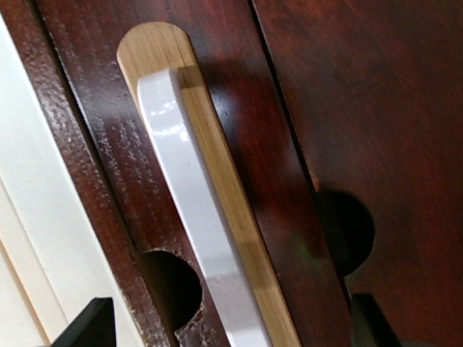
how far should the hand go to the side and up or down to be in front of the white handle @ 200,210
Report lengths in centimetres. Round it.
Answer:
1 left, then 4 up
